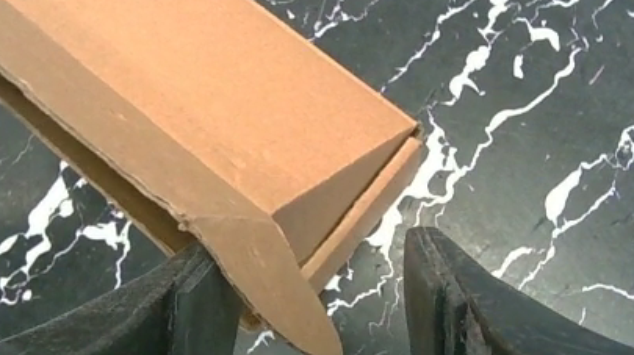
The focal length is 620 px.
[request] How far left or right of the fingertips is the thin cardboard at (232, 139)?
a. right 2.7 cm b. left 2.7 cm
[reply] b. left 2.7 cm
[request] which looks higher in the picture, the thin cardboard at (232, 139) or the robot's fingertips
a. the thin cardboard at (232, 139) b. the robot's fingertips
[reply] a. the thin cardboard at (232, 139)
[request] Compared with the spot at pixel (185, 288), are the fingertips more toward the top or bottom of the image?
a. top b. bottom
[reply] a. top
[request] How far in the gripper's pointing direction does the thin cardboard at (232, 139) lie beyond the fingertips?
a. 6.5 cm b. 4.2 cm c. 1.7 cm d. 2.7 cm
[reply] b. 4.2 cm
